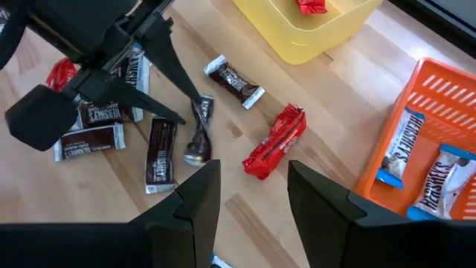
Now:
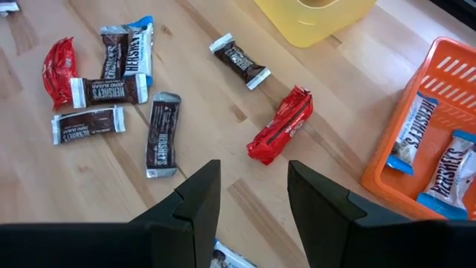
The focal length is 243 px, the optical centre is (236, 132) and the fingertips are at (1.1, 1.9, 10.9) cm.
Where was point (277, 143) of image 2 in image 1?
[272, 159]
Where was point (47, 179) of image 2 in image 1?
[49, 196]
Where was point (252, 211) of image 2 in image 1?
[249, 225]
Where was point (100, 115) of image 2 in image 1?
[101, 132]
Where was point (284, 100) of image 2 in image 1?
[278, 117]
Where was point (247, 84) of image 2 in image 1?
[243, 104]
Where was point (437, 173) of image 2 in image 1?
[426, 187]
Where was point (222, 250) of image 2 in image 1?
[220, 264]
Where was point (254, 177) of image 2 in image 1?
[250, 192]
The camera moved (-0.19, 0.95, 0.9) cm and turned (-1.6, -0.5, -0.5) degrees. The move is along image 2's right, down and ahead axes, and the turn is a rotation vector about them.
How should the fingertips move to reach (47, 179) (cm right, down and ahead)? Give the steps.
In image 1: (49, 196)
Lens distortion: small
Corrected for the turn = (49, 196) rotated by (1.6, 0.5, 0.5) degrees = (53, 187)
Shift in y = 187 - 179 = 8 px, too small to triangulate
Estimated depth ≈ 23.9 cm
Right of the camera ≈ -18.8 cm
Down from the camera ≈ 4.7 cm
Offset = (right, down, depth) - fingertips = (-18.8, 4.7, 23.9) - (1.1, 1.9, 10.9) = (-19.9, 2.8, 13.0) cm
Between the fingers? no
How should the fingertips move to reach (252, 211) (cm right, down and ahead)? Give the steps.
In image 1: (249, 225)
Lens distortion: small
Corrected for the turn = (249, 225) rotated by (1.6, 0.5, 0.5) degrees = (250, 217)
Shift in y = 217 - 211 = 6 px, too small to triangulate
Estimated depth ≈ 22.2 cm
Right of the camera = (x - centre x) × depth / focal length = (252 - 236) × 22.2 / 243 = 1.5 cm
Down from the camera = (y - centre y) × depth / focal length = (211 - 132) × 22.2 / 243 = 7.2 cm
Offset = (right, down, depth) - fingertips = (1.5, 7.2, 22.2) - (1.1, 1.9, 10.9) = (0.4, 5.3, 11.3) cm
Between the fingers? no
